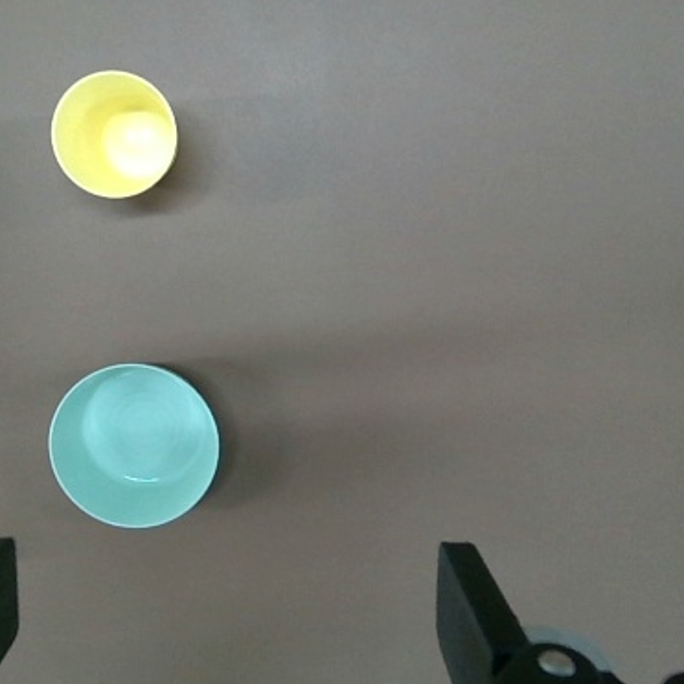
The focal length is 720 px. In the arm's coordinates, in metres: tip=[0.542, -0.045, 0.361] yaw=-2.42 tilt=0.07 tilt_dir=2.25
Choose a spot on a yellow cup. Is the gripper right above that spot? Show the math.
Yellow cup: pixel (113, 133)
Where the gripper would land: (263, 290)
Error right in the picture: about -0.105 m
Error up in the picture: about 0.117 m
Picture right, in the arm's axes = (cos(yaw), sin(yaw)) = (cos(-2.42), sin(-2.42)) = (-0.751, -0.661)
Picture up, in the arm's axes = (-sin(yaw), cos(yaw)) = (0.661, -0.751)
Move = error right * picture right + error up * picture up = -0.105 * (-0.751, -0.661) + 0.117 * (0.661, -0.751) = (0.156, -0.018) m
New position = tip + move = (0.542, -0.045) + (0.156, -0.018) = (0.698, -0.063) m
Length of the move = sqrt(0.156^2 + (-0.018)^2) = 0.157 m
Lined up (within 0.02 m)? 0.157 >= 0.02, so no
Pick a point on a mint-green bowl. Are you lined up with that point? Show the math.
Mint-green bowl: pixel (133, 431)
Where the gripper would land: (263, 290)
Error right in the picture: about -0.103 m
Error up in the picture: about -0.106 m
Picture right, in the arm's axes = (cos(yaw), sin(yaw)) = (cos(-2.42), sin(-2.42)) = (-0.751, -0.661)
Picture up, in the arm's axes = (-sin(yaw), cos(yaw)) = (0.661, -0.751)
Move = error right * picture right + error up * picture up = -0.103 * (-0.751, -0.661) + (-0.106) * (0.661, -0.751) = (0.007, 0.148) m
New position = tip + move = (0.542, -0.045) + (0.007, 0.148) = (0.549, 0.103) m
Length of the move = sqrt(0.007^2 + 0.148^2) = 0.148 m
Lined up (within 0.02 m)? 0.148 >= 0.02, so no
